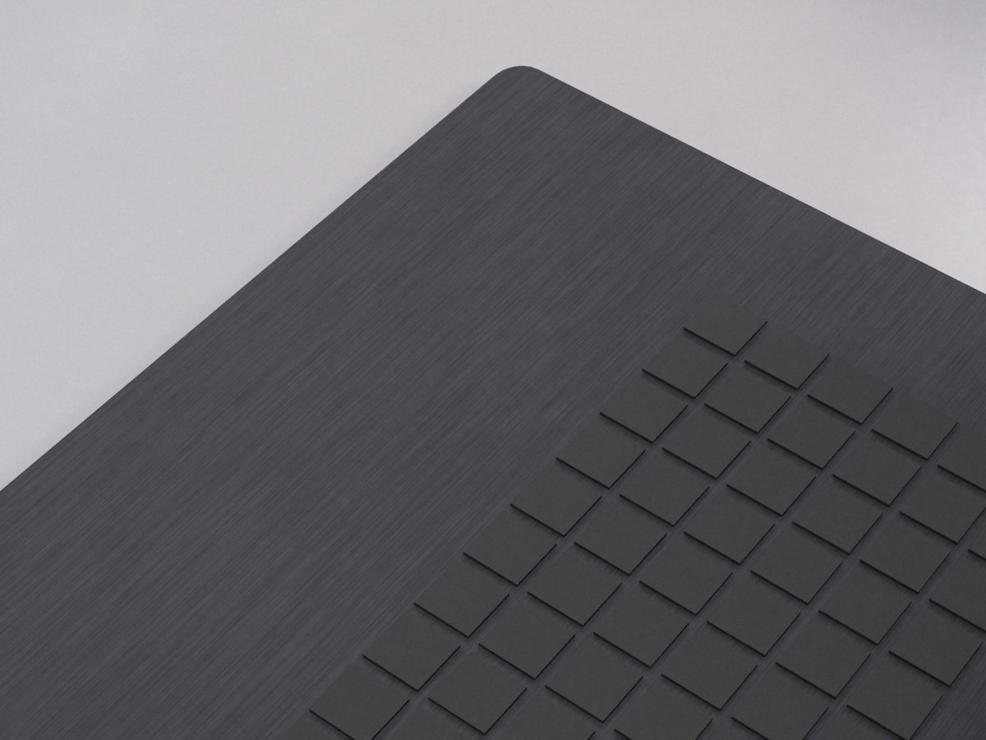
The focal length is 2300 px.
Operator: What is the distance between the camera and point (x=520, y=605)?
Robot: 0.537 m
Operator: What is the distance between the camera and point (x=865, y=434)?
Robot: 0.578 m
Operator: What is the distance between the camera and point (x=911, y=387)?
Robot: 0.589 m
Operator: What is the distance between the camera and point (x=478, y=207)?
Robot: 0.630 m
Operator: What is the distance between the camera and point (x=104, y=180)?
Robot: 0.650 m
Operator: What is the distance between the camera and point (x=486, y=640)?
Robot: 0.530 m
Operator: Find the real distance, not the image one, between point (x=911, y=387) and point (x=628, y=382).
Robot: 0.073 m
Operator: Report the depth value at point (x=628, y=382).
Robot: 0.586 m
